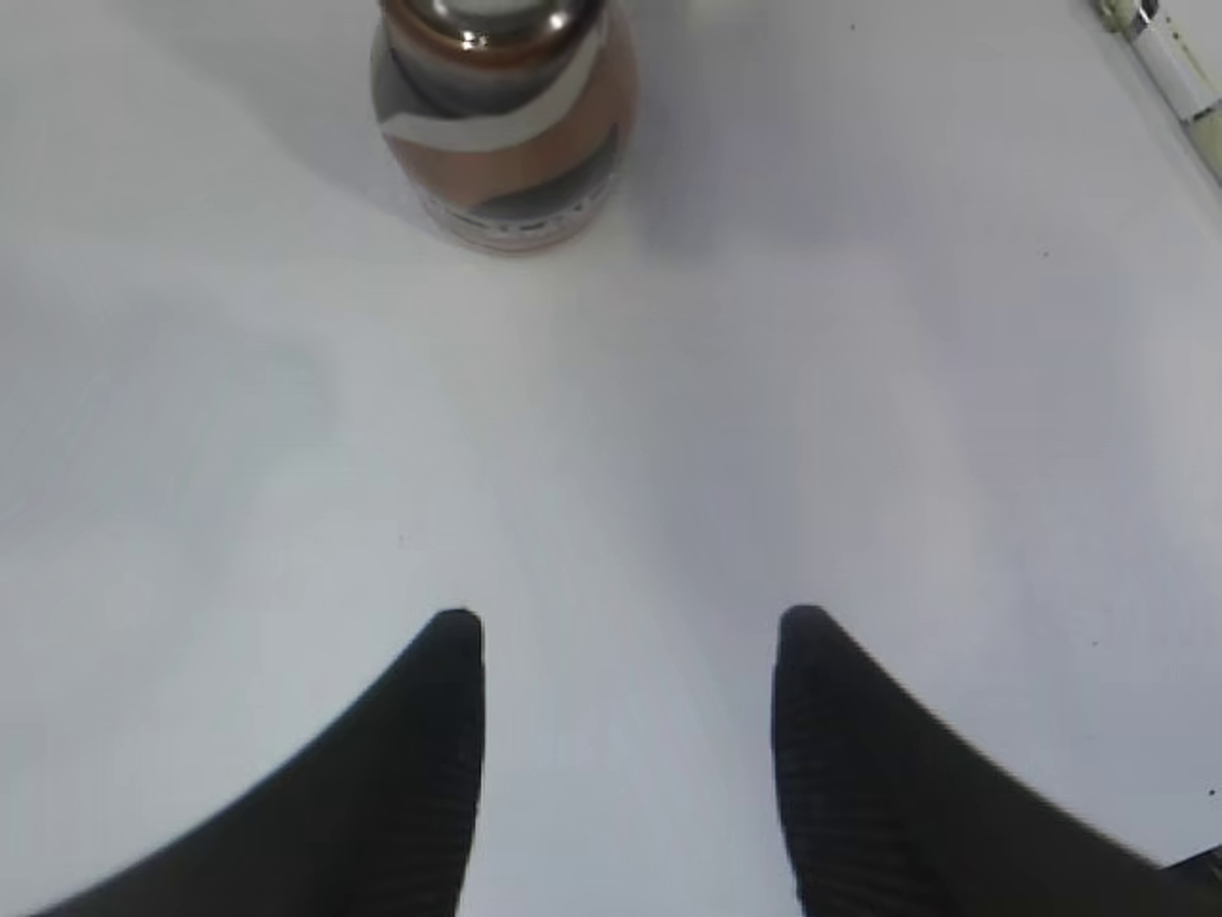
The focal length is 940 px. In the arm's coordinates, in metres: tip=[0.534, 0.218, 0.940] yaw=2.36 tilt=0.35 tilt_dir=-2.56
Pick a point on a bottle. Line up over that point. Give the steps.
Bottle: pixel (503, 96)
Where the gripper would land: (582, 514)
Offset right in the picture ≈ -0.019 m
Offset up in the picture ≈ 0.089 m
Picture right, in the arm's axes = (cos(yaw), sin(yaw)) = (cos(2.36), sin(2.36)) = (-0.710, 0.704)
Picture up, in the arm's axes = (-sin(yaw), cos(yaw)) = (-0.704, -0.710)
Move = offset right × picture right + offset up × picture up = -0.019 × (-0.710, 0.704) + 0.089 × (-0.704, -0.710) = (-0.049, -0.077) m
New position = tip + move = (0.534, 0.218) + (-0.049, -0.077) = (0.485, 0.141) m
Distance to move = √((-0.049)² + (-0.077)²) = 0.091 m
Already lined up (within 0.02 m)? 0.091 ≥ 0.02, so no
